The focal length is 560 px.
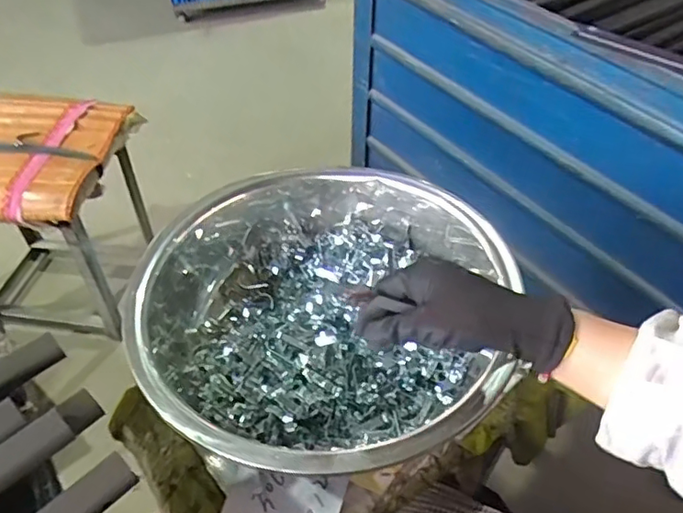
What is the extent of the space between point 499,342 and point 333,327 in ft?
0.758

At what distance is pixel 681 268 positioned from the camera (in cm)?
83.5

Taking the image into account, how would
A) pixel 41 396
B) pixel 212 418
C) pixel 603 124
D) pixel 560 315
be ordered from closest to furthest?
1. pixel 560 315
2. pixel 212 418
3. pixel 603 124
4. pixel 41 396

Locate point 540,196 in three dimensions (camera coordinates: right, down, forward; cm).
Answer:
(36.1, -10.9, 102.2)

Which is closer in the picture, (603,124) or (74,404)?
(74,404)

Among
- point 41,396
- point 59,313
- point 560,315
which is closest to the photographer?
point 560,315

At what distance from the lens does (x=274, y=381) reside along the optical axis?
0.566 metres

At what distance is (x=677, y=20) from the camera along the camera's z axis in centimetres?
107.5

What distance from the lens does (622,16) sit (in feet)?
3.527

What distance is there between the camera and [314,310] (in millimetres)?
617

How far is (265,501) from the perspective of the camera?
51.3cm

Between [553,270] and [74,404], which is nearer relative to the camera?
[74,404]

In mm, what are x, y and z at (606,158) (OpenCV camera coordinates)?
(409, -151, 868)

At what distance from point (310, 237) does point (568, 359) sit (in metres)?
0.381

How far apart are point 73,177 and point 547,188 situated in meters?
0.847

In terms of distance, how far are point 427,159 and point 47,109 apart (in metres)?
0.799

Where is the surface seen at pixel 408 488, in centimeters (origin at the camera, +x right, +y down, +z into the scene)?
(6.5, 22.4, 54.3)

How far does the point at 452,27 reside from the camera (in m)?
1.014

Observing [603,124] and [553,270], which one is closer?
[603,124]

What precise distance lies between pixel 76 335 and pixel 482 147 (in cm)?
102.6

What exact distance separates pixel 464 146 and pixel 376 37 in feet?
0.976

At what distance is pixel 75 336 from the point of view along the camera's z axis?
53.00 inches

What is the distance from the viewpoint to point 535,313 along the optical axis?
16.00 inches
